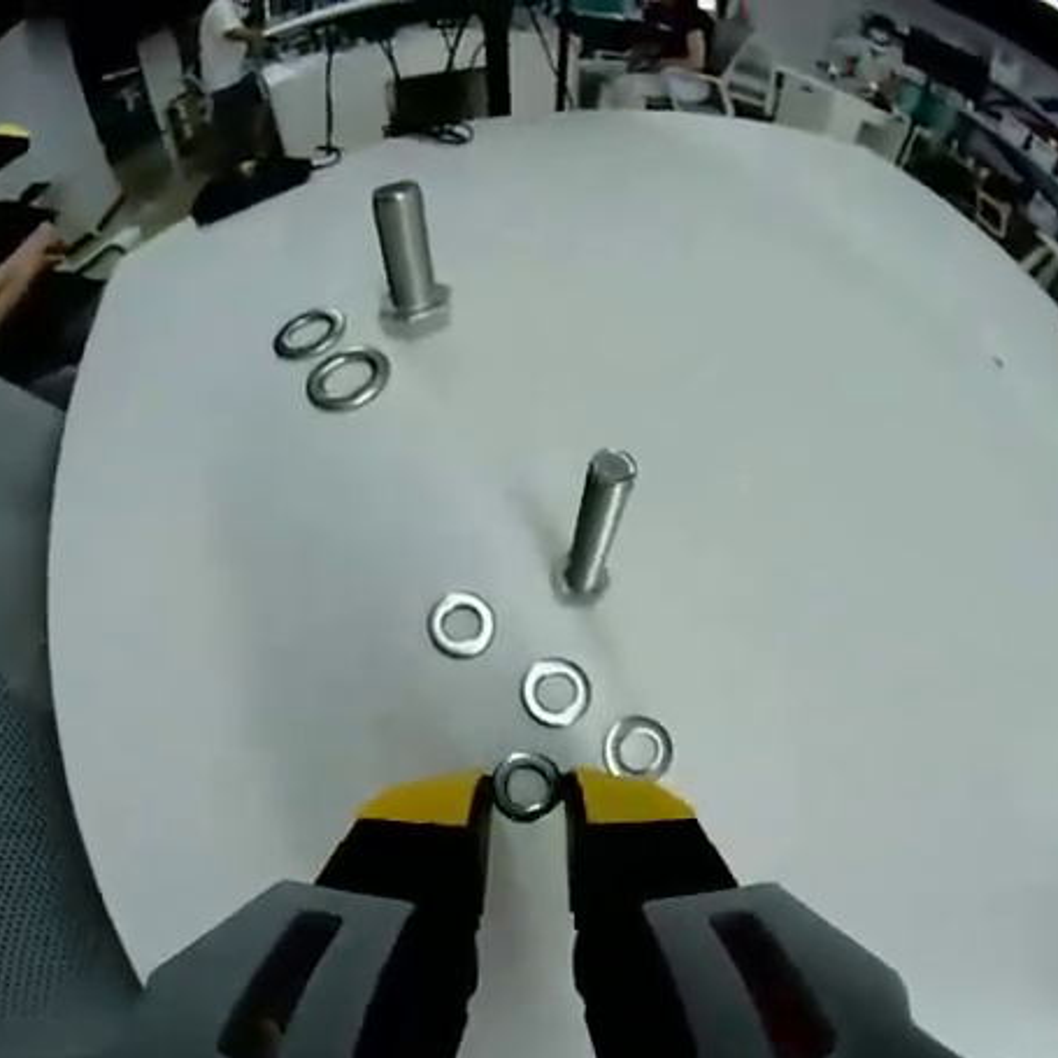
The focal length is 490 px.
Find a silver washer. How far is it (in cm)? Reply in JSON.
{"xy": [549, 668], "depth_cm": 13.6}
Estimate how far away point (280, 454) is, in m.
0.172
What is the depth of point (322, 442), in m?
0.173
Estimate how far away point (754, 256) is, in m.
0.234
